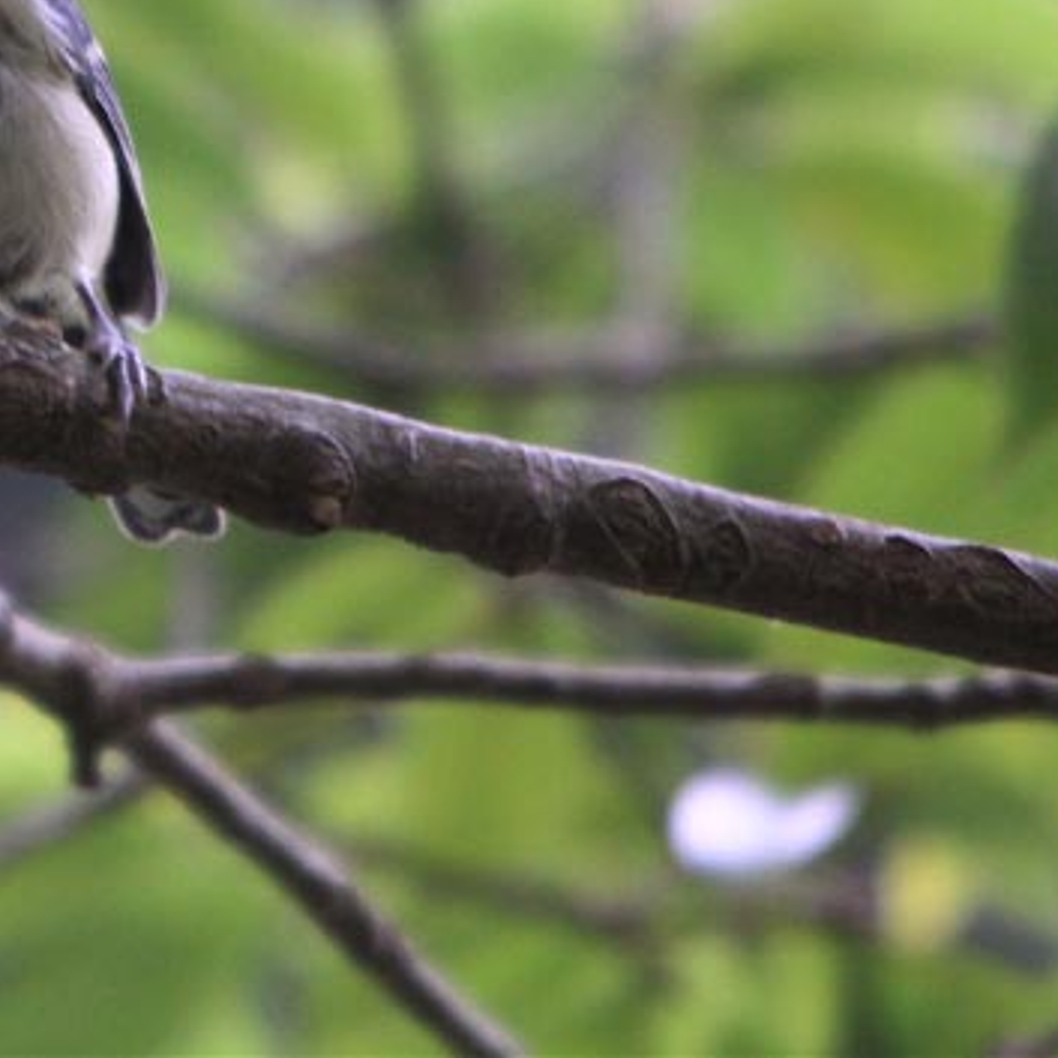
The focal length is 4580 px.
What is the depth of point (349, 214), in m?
1.011
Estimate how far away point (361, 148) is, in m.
0.979
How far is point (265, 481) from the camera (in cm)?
57.4
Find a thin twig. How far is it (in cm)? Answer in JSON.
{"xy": [600, 690], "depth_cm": 62.9}
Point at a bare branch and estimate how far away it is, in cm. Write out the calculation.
Position in the image: (597, 355)
Edge pixels: (178, 304), (981, 349)
Size in the image = sqrt((981 - 178)^2 + (349 - 304)^2) = 804 px
Real size: about 14.6 cm
Distance from the camera = focal length * real size / size in the image = 4580 * 14.6 / 804 = 83.2 cm
